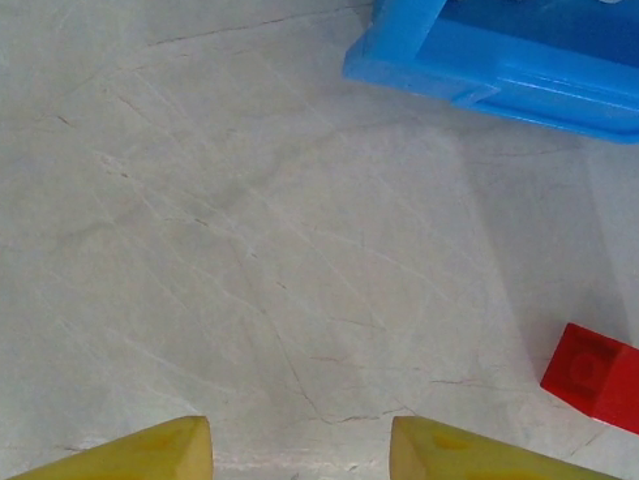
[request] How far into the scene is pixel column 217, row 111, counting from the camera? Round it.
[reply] Roughly 19 centimetres from the viewpoint.
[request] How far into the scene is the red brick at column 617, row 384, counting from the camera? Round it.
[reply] Roughly 20 centimetres from the viewpoint.
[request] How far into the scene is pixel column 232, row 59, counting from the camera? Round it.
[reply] Roughly 19 centimetres from the viewpoint.
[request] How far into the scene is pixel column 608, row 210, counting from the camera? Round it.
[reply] Roughly 23 centimetres from the viewpoint.
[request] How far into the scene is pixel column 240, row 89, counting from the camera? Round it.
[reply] Roughly 19 centimetres from the viewpoint.
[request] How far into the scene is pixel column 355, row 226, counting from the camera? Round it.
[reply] Roughly 20 centimetres from the viewpoint.
